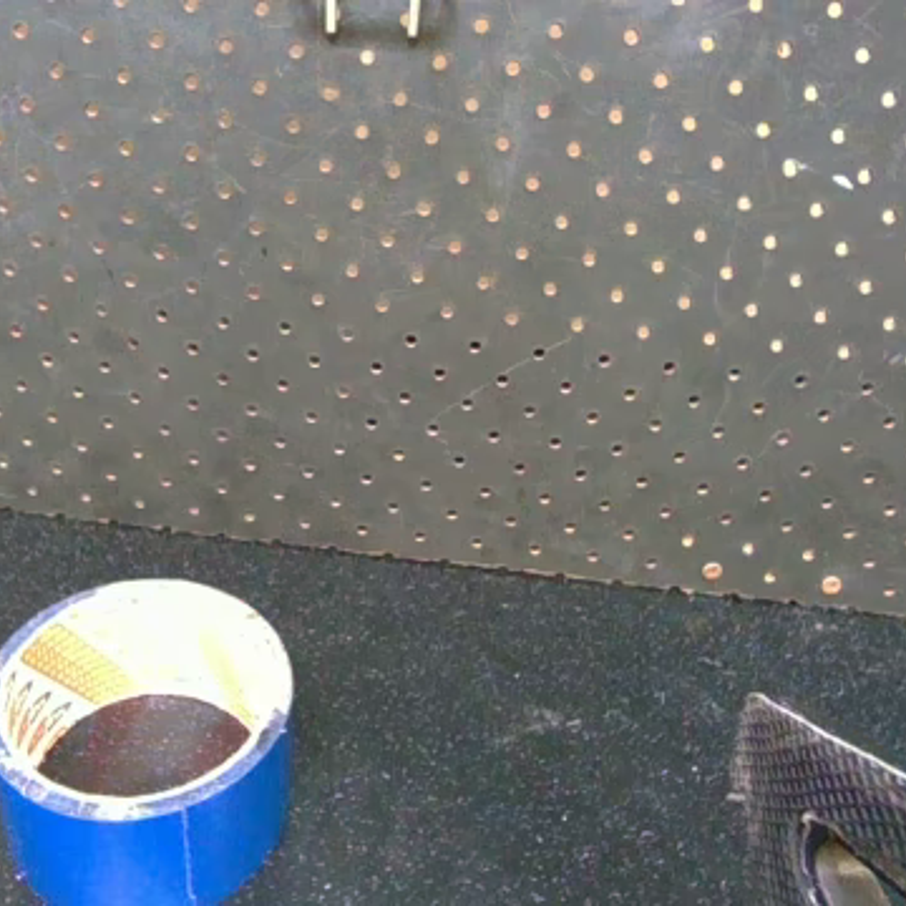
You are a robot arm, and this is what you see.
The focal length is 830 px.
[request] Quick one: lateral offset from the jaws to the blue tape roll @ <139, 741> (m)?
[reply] 0.077 meters left
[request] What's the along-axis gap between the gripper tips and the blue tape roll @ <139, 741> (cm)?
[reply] 12.8 centimeters
